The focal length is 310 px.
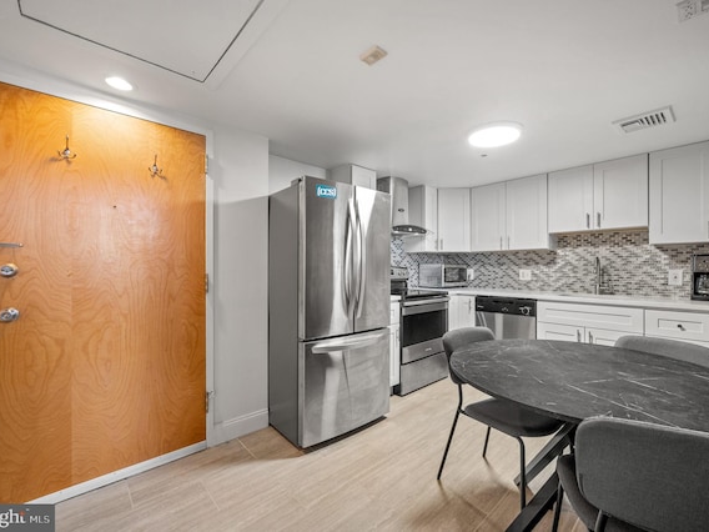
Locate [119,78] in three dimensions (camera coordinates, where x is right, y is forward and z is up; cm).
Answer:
(-130, 181, 104)

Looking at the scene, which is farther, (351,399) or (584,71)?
(351,399)

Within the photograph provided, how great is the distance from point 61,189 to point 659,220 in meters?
4.54

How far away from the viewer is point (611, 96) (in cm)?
189

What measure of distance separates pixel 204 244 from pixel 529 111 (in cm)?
245

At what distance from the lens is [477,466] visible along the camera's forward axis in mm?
1926

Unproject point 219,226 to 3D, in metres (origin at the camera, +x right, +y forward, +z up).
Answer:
(-0.99, 2.38, 0.29)

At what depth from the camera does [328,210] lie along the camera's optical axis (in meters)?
2.24

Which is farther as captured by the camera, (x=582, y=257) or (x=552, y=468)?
(x=582, y=257)

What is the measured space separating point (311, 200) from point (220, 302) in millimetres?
1018

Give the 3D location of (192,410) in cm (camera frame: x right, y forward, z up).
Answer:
(-111, 222, -100)

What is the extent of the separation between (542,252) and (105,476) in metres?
4.49

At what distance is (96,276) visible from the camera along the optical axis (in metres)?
1.92

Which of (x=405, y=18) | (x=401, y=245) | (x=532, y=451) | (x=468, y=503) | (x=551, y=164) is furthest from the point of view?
(x=401, y=245)

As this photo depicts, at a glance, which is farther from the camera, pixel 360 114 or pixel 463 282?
pixel 463 282

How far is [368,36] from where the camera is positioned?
1.45m

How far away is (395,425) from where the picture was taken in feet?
8.15

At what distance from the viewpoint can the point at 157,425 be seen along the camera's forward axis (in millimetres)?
2090

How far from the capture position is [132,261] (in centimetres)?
203

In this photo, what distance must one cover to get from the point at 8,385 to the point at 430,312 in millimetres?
3034

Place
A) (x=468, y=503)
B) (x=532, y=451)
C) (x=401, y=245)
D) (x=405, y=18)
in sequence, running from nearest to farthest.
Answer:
(x=405, y=18) → (x=468, y=503) → (x=532, y=451) → (x=401, y=245)

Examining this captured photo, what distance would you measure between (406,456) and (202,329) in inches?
64.9

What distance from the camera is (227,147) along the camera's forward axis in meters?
2.42
